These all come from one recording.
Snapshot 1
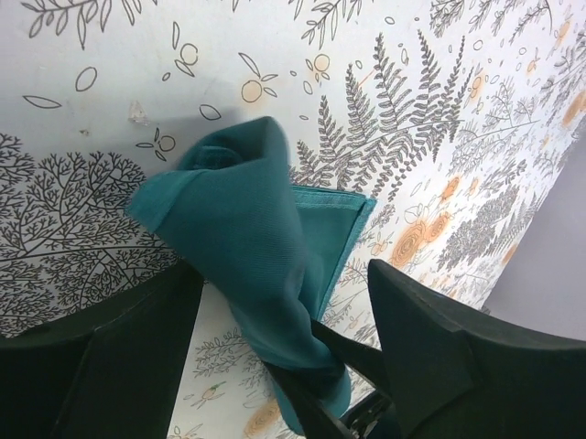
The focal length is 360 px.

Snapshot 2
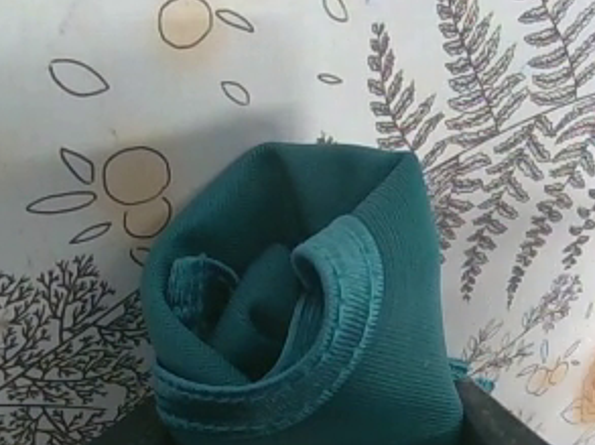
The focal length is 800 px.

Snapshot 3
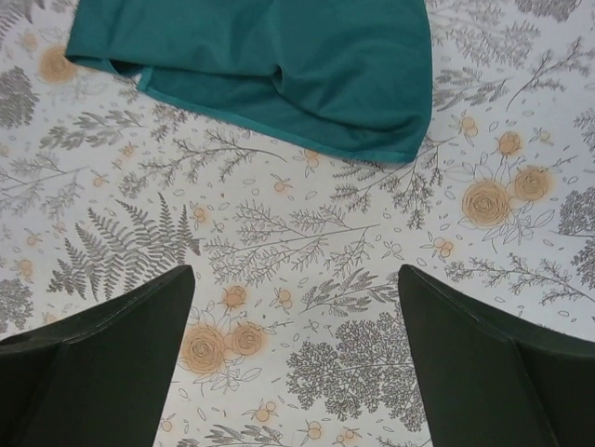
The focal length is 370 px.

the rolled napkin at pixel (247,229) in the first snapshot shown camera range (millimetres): 108
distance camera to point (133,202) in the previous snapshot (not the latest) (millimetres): 126
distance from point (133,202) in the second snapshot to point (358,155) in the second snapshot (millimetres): 36
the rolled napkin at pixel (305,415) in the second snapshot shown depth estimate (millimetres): 115
